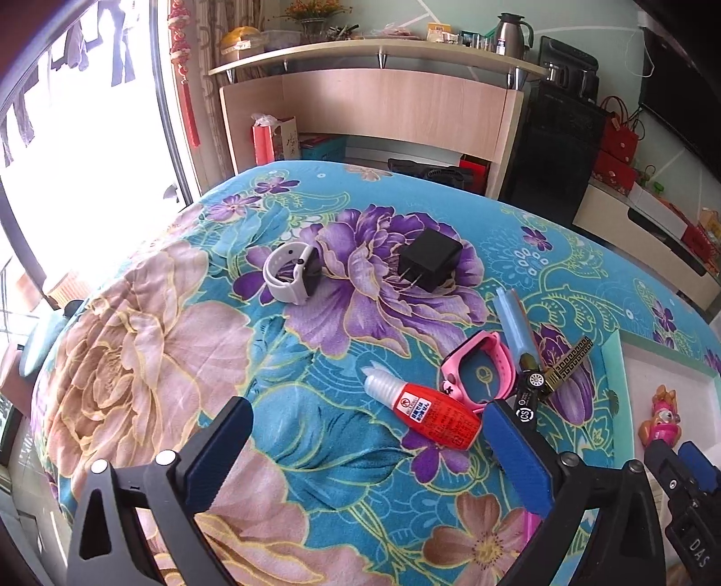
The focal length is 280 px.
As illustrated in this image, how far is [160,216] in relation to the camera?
1236 mm

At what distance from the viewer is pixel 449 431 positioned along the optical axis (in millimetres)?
141

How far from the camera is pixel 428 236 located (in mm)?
244

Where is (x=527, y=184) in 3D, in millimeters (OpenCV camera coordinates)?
(702, -581, 951)

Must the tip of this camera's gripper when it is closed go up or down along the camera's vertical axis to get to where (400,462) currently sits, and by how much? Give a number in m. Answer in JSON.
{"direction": "down", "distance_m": 0.049}

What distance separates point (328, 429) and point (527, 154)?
4.065ft

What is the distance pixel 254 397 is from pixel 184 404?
0.056 m

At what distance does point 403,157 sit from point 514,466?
1.665m

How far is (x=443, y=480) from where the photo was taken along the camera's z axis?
0.452 feet

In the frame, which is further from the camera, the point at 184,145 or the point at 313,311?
the point at 184,145

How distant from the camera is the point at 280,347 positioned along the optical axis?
0.195m

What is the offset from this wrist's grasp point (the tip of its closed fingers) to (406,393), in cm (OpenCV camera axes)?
(2.4, 0.9, 2.4)

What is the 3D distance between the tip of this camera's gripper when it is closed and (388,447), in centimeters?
4.9

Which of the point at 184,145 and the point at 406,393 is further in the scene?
the point at 184,145

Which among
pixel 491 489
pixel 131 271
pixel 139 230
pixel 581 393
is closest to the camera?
pixel 491 489

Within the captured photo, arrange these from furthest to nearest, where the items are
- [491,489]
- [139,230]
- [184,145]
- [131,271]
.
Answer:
[139,230] → [184,145] → [131,271] → [491,489]

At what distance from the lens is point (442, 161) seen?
133.0cm

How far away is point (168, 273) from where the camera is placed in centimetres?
22.9

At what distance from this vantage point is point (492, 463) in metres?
0.143

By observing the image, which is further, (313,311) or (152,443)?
(313,311)

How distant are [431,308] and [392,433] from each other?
0.360ft

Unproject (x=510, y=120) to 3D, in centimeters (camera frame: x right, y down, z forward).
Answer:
(45.7, -62.4, 61.8)

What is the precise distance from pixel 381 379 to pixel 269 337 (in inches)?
3.62

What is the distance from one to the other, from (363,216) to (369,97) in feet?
4.057

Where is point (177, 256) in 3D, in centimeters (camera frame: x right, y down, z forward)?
(-20.0, -6.6, 24.0)

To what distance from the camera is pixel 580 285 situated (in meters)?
0.244

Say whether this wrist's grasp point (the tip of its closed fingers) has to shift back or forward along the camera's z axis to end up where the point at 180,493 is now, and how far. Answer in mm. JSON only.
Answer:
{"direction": "back", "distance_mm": 78}
